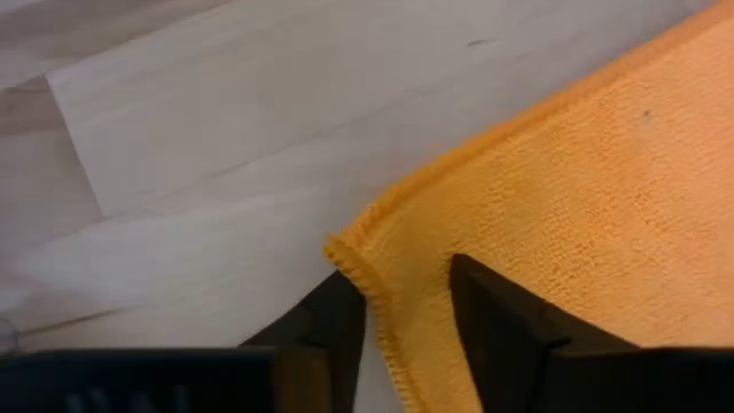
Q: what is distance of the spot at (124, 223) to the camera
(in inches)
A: 4.3 in
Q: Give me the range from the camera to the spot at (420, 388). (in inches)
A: 4.3 in
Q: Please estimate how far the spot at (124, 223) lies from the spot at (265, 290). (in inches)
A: 1.8 in
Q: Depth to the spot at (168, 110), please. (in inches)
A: 4.2 in
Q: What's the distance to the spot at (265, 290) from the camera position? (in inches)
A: 4.3 in
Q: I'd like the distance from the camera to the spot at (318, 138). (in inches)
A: 4.3 in
